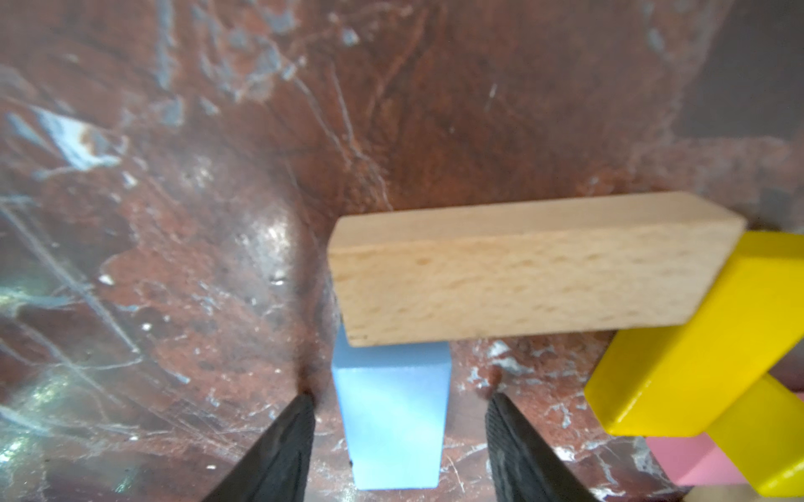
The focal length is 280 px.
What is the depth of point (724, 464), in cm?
9.2
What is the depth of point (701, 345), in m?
0.065
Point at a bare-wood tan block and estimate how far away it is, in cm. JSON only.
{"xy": [615, 262], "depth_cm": 5.3}
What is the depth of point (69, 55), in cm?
4.8
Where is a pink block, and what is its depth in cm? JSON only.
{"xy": [696, 464], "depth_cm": 9.3}
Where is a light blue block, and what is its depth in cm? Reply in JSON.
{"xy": [392, 380], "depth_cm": 6.9}
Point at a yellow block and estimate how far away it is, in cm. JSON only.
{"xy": [671, 375], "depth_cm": 7.1}
